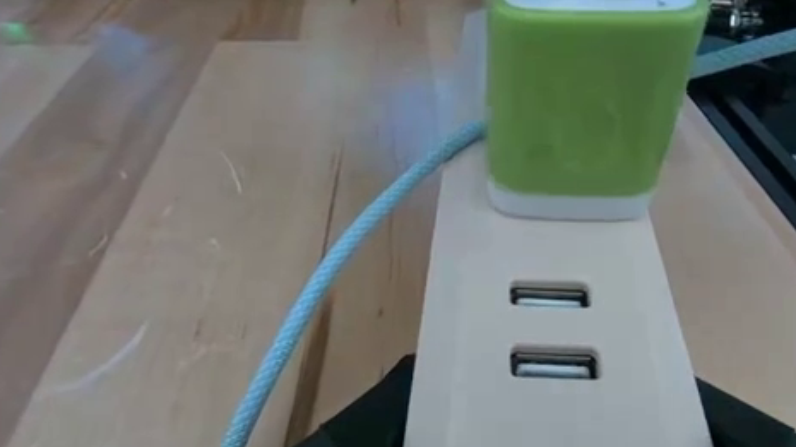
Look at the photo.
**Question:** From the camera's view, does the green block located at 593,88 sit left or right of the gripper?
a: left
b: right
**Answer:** b

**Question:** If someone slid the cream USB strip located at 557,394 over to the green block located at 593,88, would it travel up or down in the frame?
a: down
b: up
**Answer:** b

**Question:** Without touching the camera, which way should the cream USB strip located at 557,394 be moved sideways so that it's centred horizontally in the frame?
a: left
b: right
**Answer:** a

